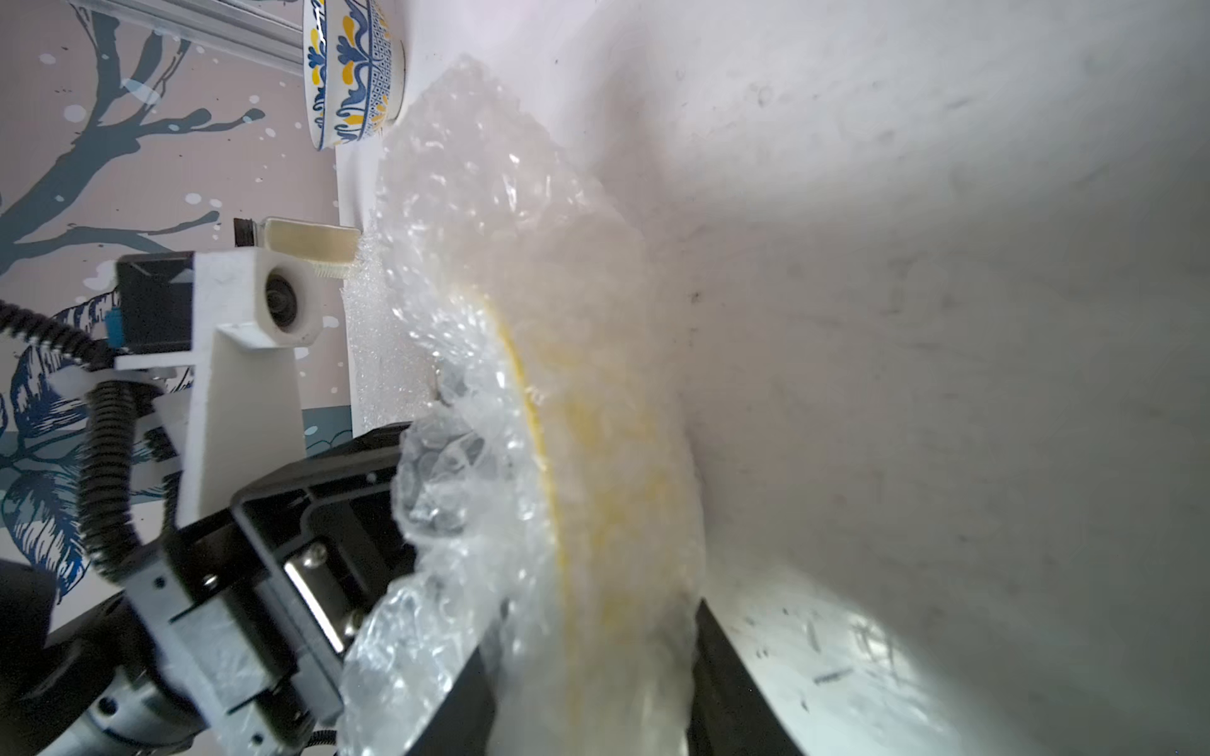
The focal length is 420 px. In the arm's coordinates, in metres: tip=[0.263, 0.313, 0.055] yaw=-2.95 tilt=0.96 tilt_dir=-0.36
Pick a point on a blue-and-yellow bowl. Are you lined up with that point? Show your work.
Blue-and-yellow bowl: pixel (351, 72)
Going straight down, the gripper lands at: (725, 559)
Gap right in the picture ≈ -0.255 m
Gap up in the picture ≈ 0.235 m
Picture right, in the arm's axes = (cos(yaw), sin(yaw)) = (cos(-2.95), sin(-2.95)) = (-0.982, -0.190)
Picture up, in the arm's axes = (-sin(yaw), cos(yaw)) = (0.190, -0.982)
Move = gap right * picture right + gap up * picture up = -0.255 * (-0.982, -0.190) + 0.235 * (0.190, -0.982) = (0.295, -0.182) m
Target = tip + move = (0.263, 0.313) + (0.295, -0.182) = (0.558, 0.131) m
Distance to move = sqrt(0.295^2 + (-0.182)^2) = 0.347 m
Lined up (within 0.02 m)? 0.347 >= 0.02, so no
